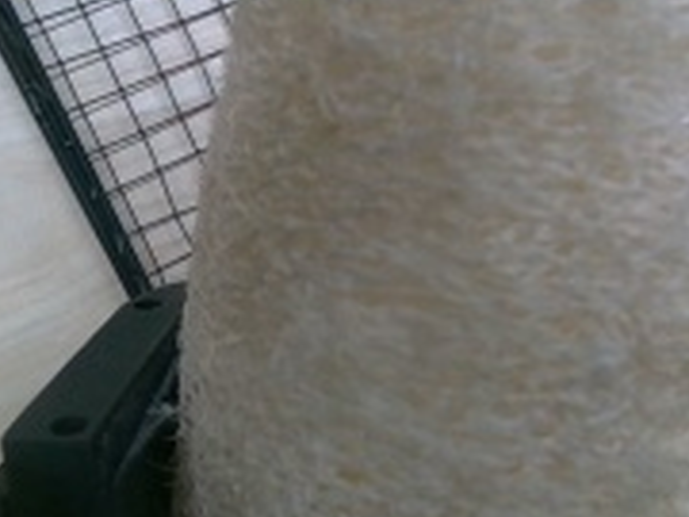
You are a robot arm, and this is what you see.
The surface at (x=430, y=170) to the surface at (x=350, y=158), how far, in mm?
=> 6 mm
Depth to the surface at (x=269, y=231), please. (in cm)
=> 6.7 cm
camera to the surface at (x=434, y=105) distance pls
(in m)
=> 0.060 m
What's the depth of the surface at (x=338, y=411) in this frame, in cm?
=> 6.3 cm
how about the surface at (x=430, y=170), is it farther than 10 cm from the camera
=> nope
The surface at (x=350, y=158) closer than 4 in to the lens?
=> yep
